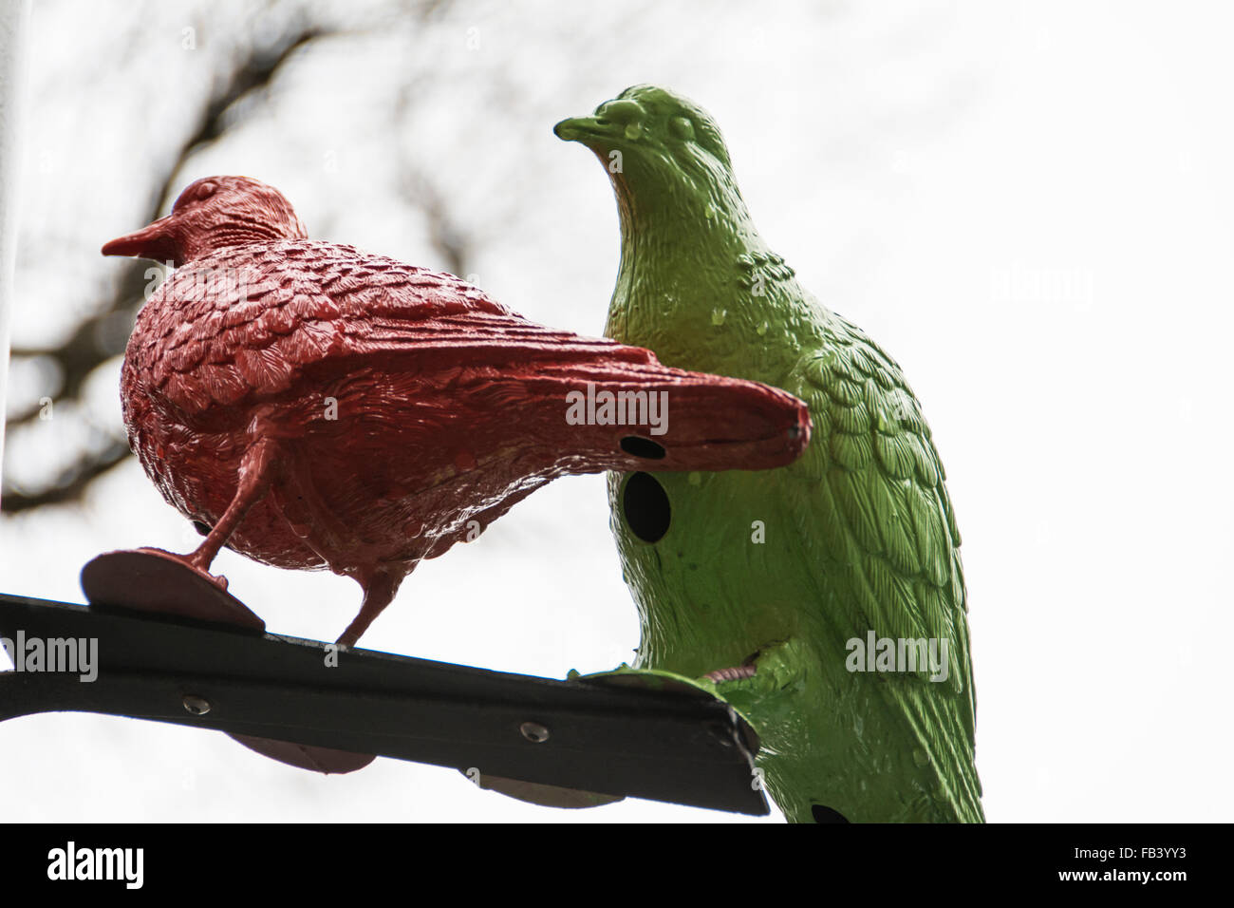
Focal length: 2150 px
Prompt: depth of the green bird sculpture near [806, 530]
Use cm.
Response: 87.1

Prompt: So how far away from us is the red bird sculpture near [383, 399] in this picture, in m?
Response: 0.794

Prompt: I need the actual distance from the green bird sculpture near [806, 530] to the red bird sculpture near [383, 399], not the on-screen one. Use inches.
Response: 7.4

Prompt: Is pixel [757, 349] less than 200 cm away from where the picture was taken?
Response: Yes

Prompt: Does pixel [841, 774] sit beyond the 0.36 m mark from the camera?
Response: Yes

